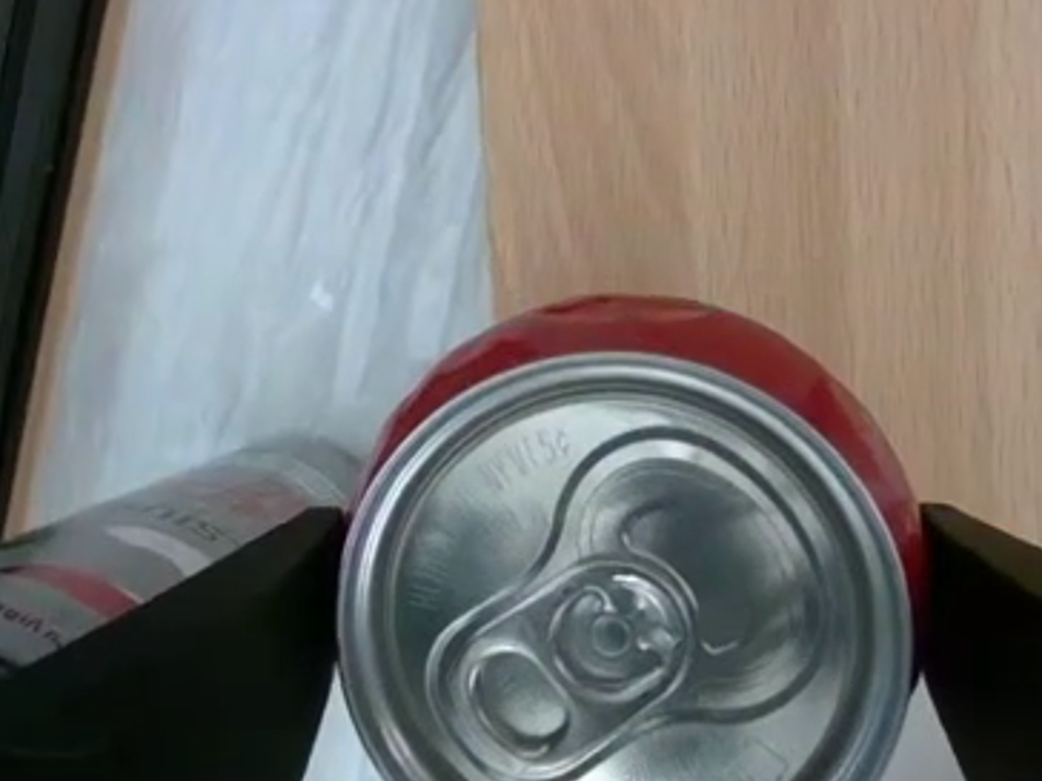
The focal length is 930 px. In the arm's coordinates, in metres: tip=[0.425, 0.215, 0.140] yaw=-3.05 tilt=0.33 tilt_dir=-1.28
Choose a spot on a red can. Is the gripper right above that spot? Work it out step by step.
Red can: at (639, 562)
Going straight down, the gripper lands at: (609, 546)
Gap right in the image ≈ 0.002 m
Gap up in the image ≈ 0.003 m
Image right, in the arm's axes = (cos(yaw), sin(yaw)) = (cos(-3.05), sin(-3.05)) = (-0.996, -0.091)
Image up, in the arm's axes = (-sin(yaw), cos(yaw)) = (0.091, -0.996)
Move = gap right × image right + gap up × image up = 0.002 × (-0.996, -0.091) + 0.003 × (0.091, -0.996) = (-0.002, -0.003) m
New position = tip + move = (0.425, 0.215) + (-0.002, -0.003) = (0.423, 0.212) m
Distance to move = √((-0.002)² + (-0.003)²) = 0.004 m
Lined up (within 0.02 m)? 0.004 < 0.02, so yes
